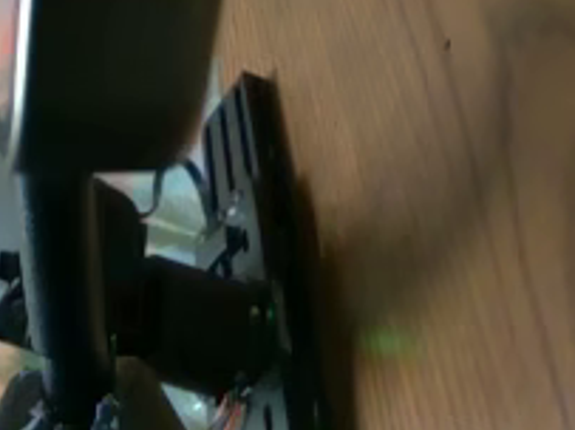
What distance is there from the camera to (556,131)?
1.307ft

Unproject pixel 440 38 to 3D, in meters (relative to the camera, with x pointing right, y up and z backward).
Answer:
(0.074, 0.090, -0.485)

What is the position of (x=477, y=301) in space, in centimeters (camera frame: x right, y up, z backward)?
(7.3, -3.3, -40.9)

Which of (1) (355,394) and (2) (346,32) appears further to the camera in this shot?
(2) (346,32)

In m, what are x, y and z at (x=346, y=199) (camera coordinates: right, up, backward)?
(0.029, 0.009, -0.512)

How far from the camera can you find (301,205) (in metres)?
0.55

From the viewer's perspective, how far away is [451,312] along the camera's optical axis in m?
0.42

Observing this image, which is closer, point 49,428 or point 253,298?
point 49,428

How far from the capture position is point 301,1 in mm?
633

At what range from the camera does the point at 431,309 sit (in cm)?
43.0

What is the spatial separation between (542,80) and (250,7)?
33.9 cm

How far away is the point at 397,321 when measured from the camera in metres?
0.45

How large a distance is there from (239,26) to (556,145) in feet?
1.20

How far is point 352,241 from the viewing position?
1.625ft

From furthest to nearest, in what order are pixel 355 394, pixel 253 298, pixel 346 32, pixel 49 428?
pixel 346 32 > pixel 253 298 > pixel 355 394 > pixel 49 428

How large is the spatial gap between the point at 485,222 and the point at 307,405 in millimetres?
121

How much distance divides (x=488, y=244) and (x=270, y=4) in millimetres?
326

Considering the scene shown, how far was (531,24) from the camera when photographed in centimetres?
43.0

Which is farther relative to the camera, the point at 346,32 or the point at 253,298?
the point at 346,32

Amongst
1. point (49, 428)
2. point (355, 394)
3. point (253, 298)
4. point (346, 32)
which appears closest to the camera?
point (49, 428)

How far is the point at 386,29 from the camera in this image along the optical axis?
1.739 feet

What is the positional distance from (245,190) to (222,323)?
104 mm

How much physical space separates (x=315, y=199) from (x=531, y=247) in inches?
6.62
